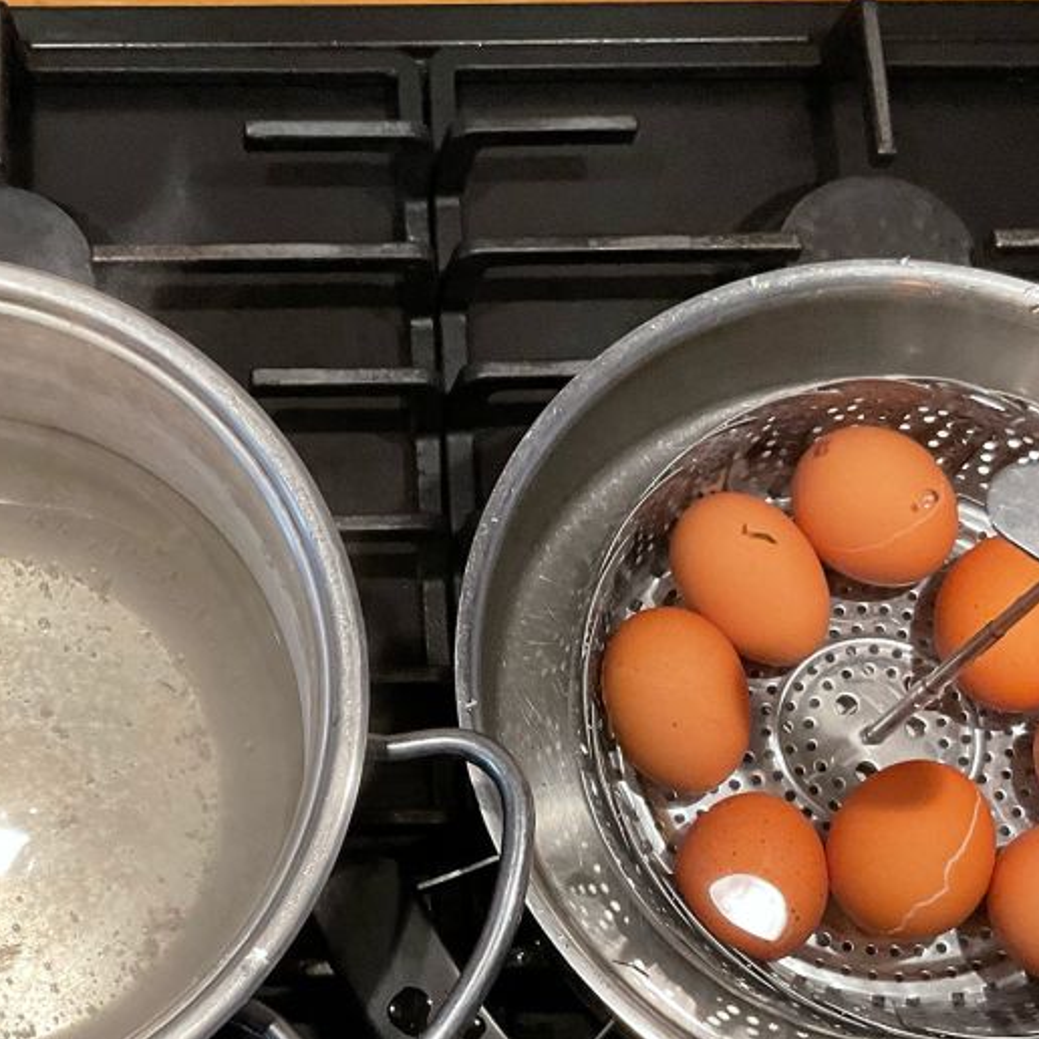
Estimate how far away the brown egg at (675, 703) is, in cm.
62.5
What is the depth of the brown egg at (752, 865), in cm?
60.5
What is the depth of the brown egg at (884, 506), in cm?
64.8
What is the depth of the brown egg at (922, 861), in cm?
61.4
